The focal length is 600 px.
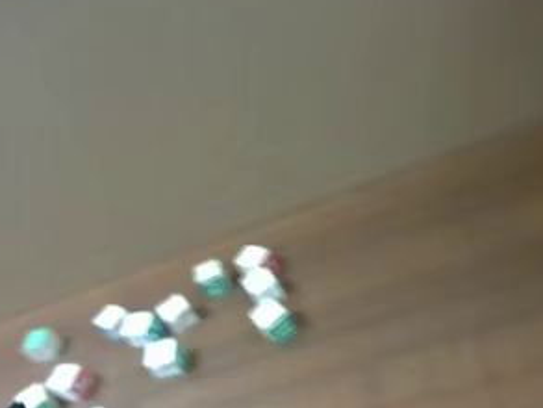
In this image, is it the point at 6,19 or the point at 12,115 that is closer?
the point at 6,19

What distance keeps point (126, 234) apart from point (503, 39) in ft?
1.764

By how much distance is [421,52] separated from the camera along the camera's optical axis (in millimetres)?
697

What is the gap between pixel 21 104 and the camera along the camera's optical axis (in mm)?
706

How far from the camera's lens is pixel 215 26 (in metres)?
0.666

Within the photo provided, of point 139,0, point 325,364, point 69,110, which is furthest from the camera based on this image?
point 69,110

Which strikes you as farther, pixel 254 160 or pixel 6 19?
pixel 254 160

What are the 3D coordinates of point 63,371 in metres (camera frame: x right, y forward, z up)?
(-0.236, 0.705, -0.193)

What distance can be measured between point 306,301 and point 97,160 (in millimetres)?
309

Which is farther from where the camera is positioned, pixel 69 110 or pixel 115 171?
pixel 115 171

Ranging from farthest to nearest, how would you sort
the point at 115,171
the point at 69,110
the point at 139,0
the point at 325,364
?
the point at 115,171 → the point at 69,110 → the point at 139,0 → the point at 325,364

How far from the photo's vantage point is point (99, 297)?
84.4cm

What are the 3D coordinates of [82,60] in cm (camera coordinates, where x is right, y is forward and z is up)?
(-20.5, 68.1, 15.7)

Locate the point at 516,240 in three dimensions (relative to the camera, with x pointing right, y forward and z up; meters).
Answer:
(0.259, 0.615, -0.038)

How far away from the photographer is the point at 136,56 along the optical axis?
0.681 m

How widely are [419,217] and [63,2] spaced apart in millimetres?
454

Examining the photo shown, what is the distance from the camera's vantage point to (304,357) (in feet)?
2.015

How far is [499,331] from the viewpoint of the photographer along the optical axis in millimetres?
541

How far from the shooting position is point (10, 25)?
65.3cm

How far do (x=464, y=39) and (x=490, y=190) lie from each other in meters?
0.178

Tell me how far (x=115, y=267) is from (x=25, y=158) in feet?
0.644

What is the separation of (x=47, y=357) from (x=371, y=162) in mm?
482

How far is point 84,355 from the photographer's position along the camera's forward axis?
761 mm
